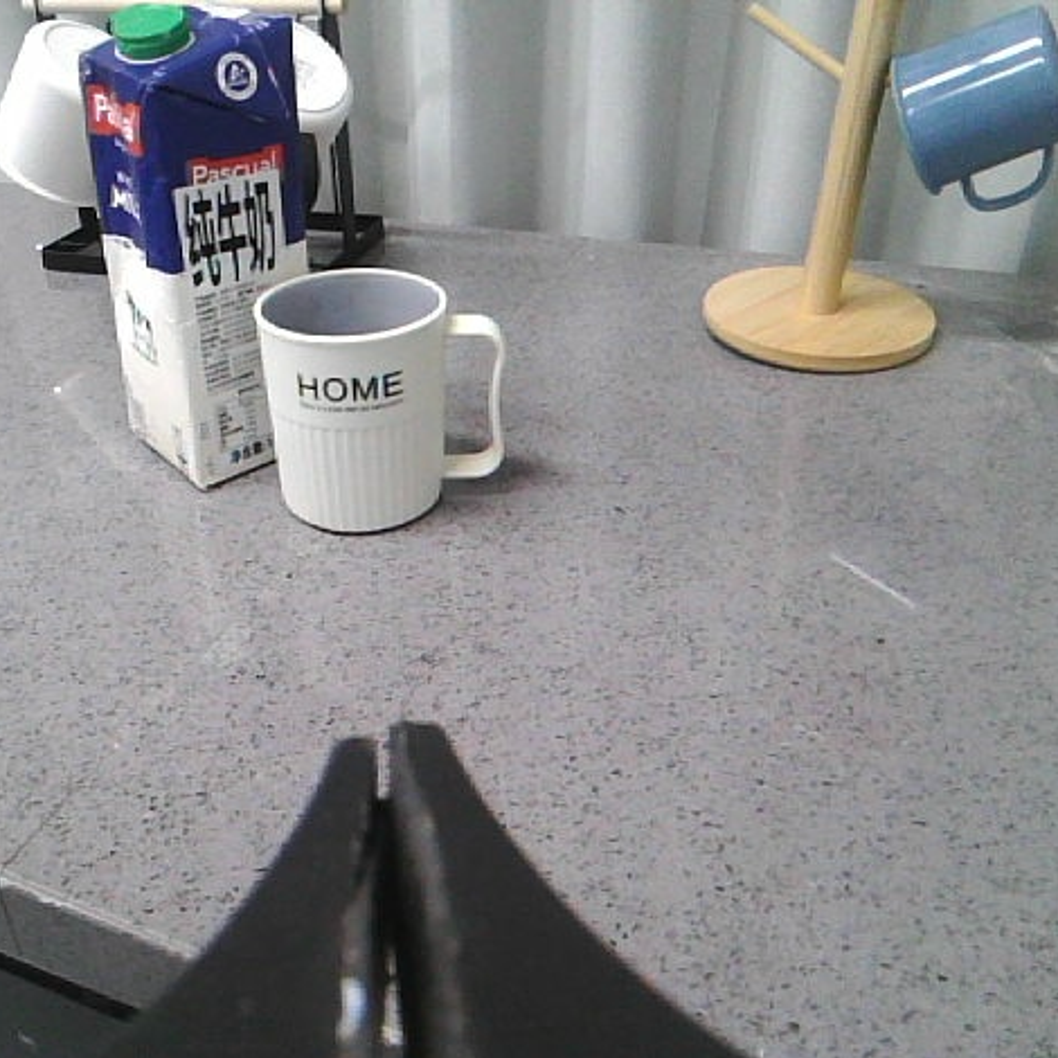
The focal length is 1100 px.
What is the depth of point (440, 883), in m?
0.084
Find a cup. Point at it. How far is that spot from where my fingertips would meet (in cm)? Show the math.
Where the fingertips would meet: at (400, 816), depth ~ 11.7 cm
Cup: at (356, 399), depth ~ 43.0 cm
Ahead = object depth - fingertip depth = 43.0 - 11.7 = 31.3 cm
Right of the fingertips ~ -1.5 cm
Down from the fingertips ~ -7.8 cm
Straight-line distance = sqrt(ahead**2 + right**2 + down**2) = sqrt(31.3**2 + (-1.5)**2 + (-7.8)**2) = 32.3 cm
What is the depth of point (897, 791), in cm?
33.6
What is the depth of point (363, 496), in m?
0.461
